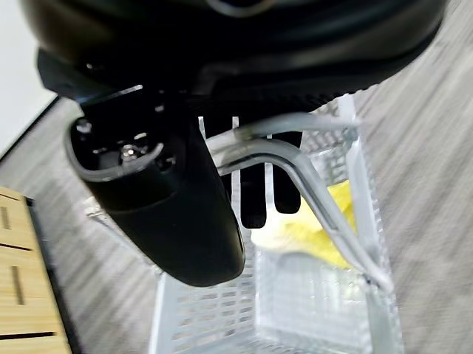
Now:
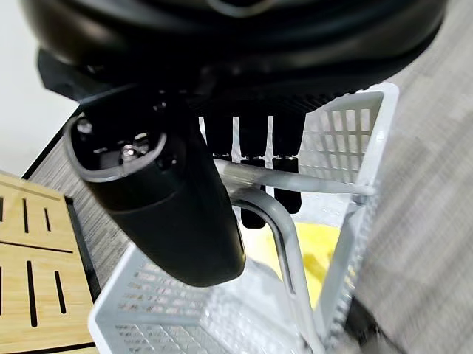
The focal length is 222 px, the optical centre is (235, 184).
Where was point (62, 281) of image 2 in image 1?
[20, 275]
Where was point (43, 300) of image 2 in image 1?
[0, 291]
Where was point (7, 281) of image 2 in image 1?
out of view
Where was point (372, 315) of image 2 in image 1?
hidden
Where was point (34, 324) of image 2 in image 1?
out of view
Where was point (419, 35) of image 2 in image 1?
on the gripper
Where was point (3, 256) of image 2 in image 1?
out of view
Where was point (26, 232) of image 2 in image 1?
out of view
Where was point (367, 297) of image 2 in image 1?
hidden
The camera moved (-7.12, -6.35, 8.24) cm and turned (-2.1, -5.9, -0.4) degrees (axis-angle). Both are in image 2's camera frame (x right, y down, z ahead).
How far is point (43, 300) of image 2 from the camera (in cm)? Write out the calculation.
Match in image 1: (0, 291)
Lens distortion: too large to triangulate
Depth by eye ≈ 79.2 cm
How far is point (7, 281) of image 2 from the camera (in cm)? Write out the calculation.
Match in image 1: out of view, so can't triangulate
Depth by eye ≈ 76.2 cm
